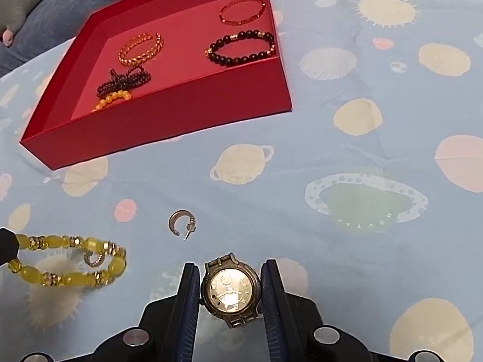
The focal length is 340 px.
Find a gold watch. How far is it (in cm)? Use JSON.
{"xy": [229, 285], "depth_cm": 11.8}
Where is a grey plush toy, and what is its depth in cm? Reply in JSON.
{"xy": [5, 7], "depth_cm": 85.7}
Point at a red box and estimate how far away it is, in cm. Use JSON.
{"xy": [191, 92], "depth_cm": 22.4}
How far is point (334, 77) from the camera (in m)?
0.245
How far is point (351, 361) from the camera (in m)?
0.067
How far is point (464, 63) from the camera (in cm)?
21.1
